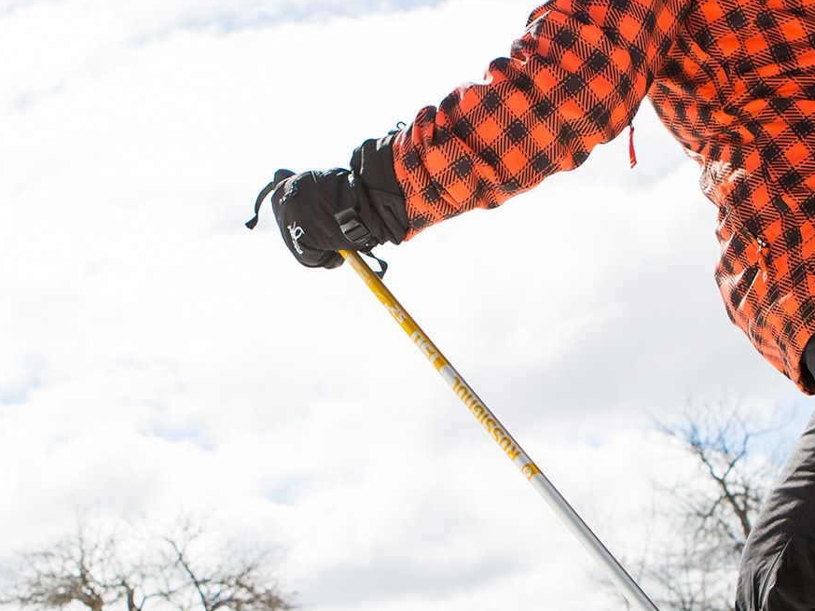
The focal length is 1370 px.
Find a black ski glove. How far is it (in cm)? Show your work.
Location: (340, 207)
Edges: (249, 226), (398, 184)
Apparent size = sqrt((398 - 249)**2 + (226 - 184)**2) = 155 px
Actual size ~ 18.1 cm
Distance = focal length * actual size / apparent size = 1370 * 18.1 / 155 = 160.0 cm
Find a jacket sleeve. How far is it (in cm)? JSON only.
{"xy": [557, 67], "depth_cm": 148.6}
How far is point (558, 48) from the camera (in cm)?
148.8
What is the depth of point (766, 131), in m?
1.501
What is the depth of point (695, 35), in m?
1.548
